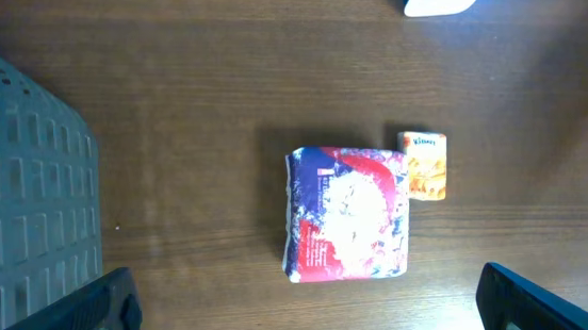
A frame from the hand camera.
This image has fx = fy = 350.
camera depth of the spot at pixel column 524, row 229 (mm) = 420
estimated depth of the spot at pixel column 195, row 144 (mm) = 392
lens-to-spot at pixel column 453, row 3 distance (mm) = 407
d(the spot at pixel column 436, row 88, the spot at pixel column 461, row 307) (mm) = 268
